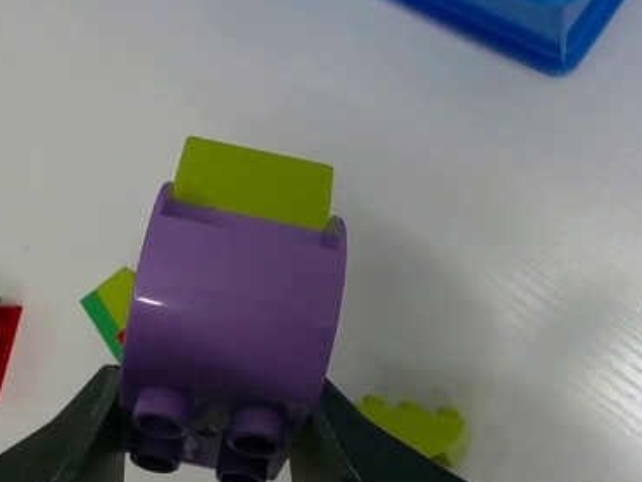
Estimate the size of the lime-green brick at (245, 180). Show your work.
Real span ≈ 3.0 cm
Opposite edges: (181, 167), (329, 198)
Span in pixels = sqrt((329 - 181)^2 + (198 - 167)^2) = 151 px
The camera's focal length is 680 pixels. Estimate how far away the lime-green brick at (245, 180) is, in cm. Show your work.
Depth = focal length * real span / span in pixels = 680 * 3.0 / 151 = 13.5 cm
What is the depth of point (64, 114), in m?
0.41
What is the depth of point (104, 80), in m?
0.40
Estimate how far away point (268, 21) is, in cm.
35.0
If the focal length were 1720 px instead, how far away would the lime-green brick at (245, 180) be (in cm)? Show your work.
Depth = focal length * real span / span in pixels = 1720 * 3.0 / 151 = 34.2 cm
